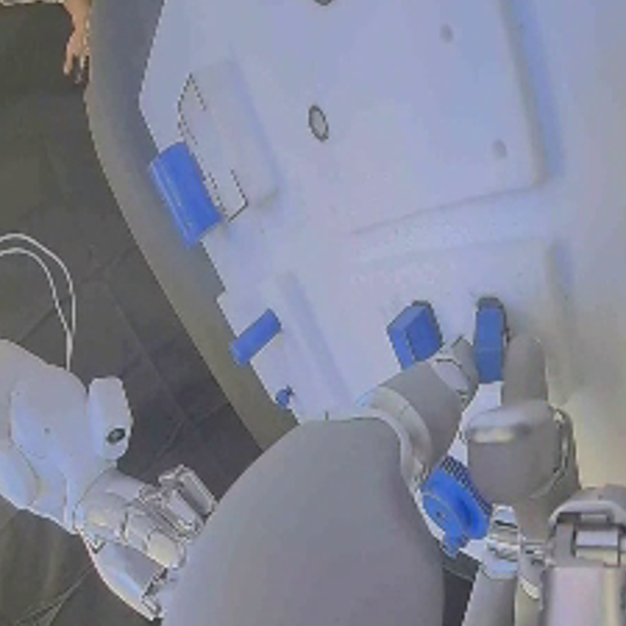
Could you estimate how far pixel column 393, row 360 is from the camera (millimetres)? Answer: about 205 millimetres
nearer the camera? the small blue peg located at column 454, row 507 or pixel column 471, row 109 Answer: pixel column 471, row 109
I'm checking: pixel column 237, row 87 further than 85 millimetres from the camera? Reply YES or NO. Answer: YES
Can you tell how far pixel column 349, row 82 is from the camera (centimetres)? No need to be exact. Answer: about 14 centimetres
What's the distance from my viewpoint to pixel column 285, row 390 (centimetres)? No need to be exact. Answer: about 35 centimetres
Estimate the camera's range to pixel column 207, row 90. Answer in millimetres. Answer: about 205 millimetres
